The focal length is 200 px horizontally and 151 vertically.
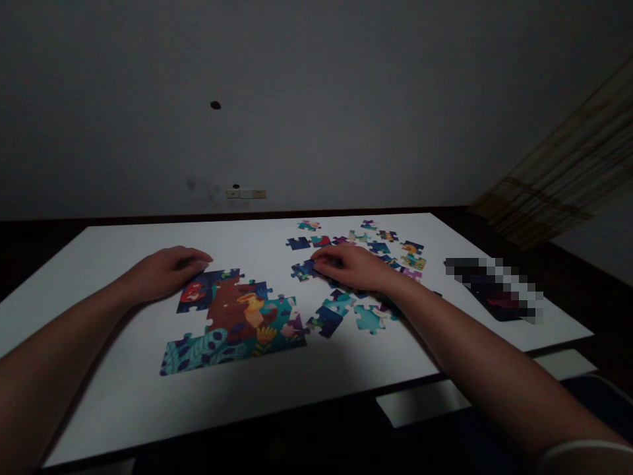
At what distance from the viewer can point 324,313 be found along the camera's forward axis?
1.078 ft

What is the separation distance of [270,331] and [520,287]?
0.445 metres

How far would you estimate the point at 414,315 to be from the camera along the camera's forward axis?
0.963ft

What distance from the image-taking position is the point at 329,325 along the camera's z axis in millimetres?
312

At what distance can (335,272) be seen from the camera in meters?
0.337

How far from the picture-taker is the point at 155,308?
31.2cm

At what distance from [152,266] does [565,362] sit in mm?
1069

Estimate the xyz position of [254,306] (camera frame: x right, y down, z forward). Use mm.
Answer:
(-99, 145, 327)

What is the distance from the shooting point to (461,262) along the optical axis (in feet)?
1.445

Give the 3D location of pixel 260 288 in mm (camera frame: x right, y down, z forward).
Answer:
(-99, 117, 358)

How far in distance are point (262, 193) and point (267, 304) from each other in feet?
4.057

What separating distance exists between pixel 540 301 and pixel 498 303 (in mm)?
72

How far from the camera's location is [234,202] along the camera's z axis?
136.5cm

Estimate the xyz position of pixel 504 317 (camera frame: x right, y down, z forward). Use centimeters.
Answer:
(31.8, 17.9, 35.1)

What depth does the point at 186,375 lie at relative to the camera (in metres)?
0.247

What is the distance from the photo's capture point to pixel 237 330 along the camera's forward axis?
29.5 centimetres

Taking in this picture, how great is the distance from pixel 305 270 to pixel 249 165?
49.12 inches
